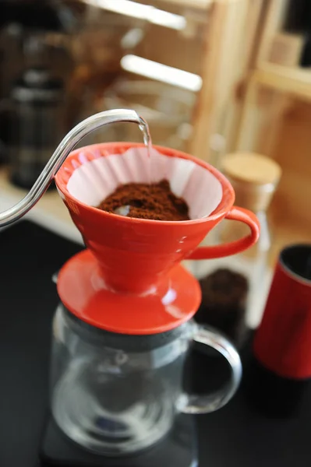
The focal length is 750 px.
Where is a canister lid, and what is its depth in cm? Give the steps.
Position in the image: (252, 178)
Edge pixels: (235, 152), (268, 205)
Span in the image = √((268 - 235)² + (205 - 152)²) = 62 px
Physical span ≈ 5.4 cm
Depth = focal length · physical span / span in the image = 750 · 5.4 / 62 = 65.3 cm
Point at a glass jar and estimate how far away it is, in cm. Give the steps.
Position in the image: (246, 267)
Edge pixels: (226, 334), (256, 155)
Span in the image = √((256 - 226)² + (334 - 155)²) = 181 px
Physical span ≈ 16.8 cm
Depth = focal length · physical span / span in the image = 750 · 16.8 / 181 = 69.6 cm
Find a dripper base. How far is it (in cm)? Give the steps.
Position in the image: (127, 305)
Edge pixels: (58, 289), (197, 308)
Span in the image = √((197 - 58)² + (308 - 289)²) = 140 px
Physical span ≈ 9.8 cm
Depth = focal length · physical span / span in the image = 750 · 9.8 / 140 = 52.5 cm
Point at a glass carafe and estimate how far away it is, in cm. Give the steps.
Position in the image: (127, 382)
Edge pixels: (52, 388), (239, 374)
Span in the image = √((239 - 52)² + (388 - 374)²) = 188 px
Physical span ≈ 14.7 cm
Depth = focal length · physical span / span in the image = 750 · 14.7 / 188 = 58.6 cm
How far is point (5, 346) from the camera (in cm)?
65.2
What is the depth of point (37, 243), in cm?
81.9
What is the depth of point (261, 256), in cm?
72.7
